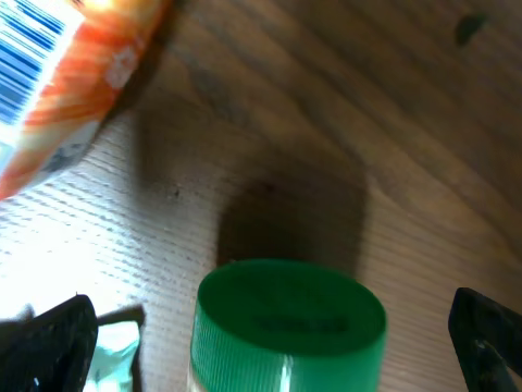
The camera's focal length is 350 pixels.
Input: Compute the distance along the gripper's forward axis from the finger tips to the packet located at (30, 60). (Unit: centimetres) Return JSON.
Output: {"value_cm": 0.8}
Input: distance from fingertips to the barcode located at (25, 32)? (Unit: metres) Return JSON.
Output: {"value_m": 0.088}
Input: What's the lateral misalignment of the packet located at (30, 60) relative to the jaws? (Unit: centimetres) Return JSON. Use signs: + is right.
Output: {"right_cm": -5.0}
